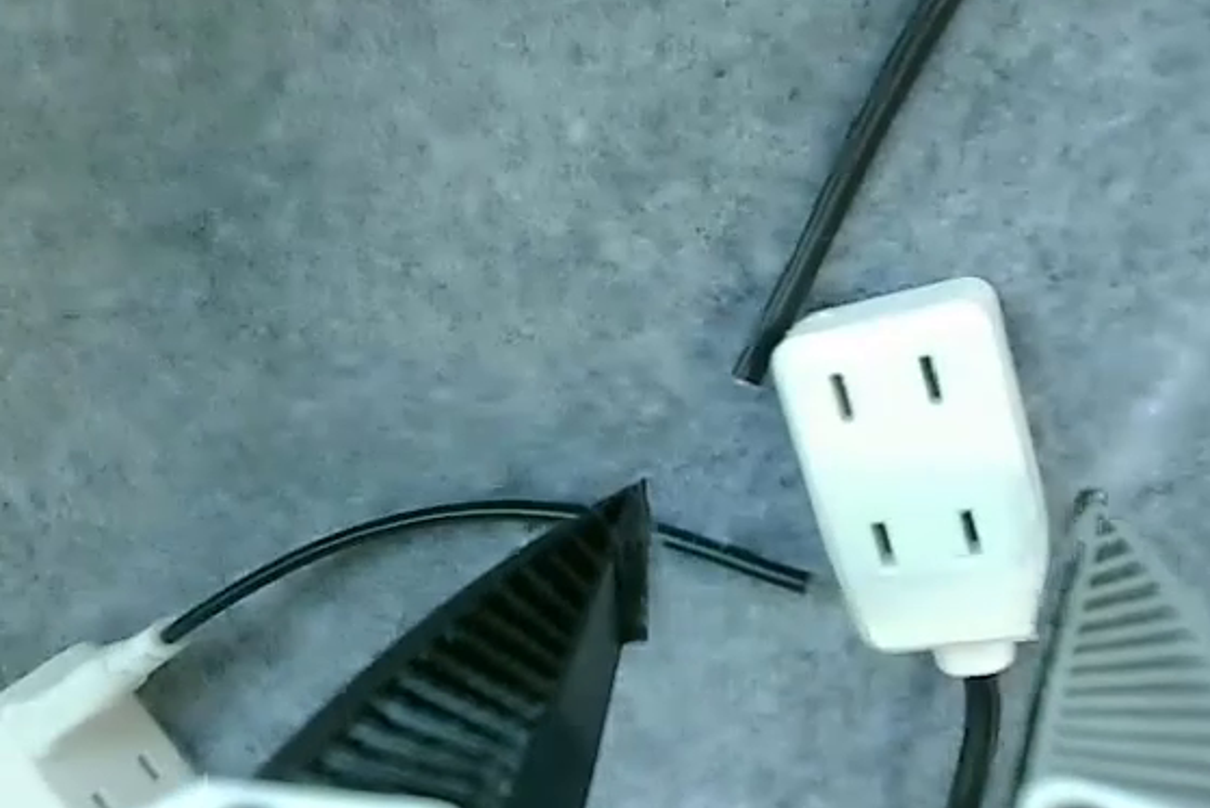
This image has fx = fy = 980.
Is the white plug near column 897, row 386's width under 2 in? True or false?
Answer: true
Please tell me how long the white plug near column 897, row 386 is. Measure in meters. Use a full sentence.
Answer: In the real world, the longest dimension of the white plug near column 897, row 386 is about 0.06 m.
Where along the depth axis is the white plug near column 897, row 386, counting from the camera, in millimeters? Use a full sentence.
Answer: In camera coordinates, the white plug near column 897, row 386 has a depth of 133 mm.
